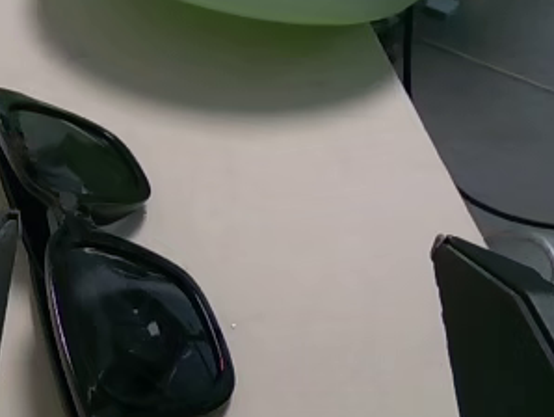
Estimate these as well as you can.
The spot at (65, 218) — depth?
210 mm
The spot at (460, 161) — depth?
1730 mm
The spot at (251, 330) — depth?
224 mm
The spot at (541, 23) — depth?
2293 mm
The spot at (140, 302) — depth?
203 mm
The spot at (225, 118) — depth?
309 mm
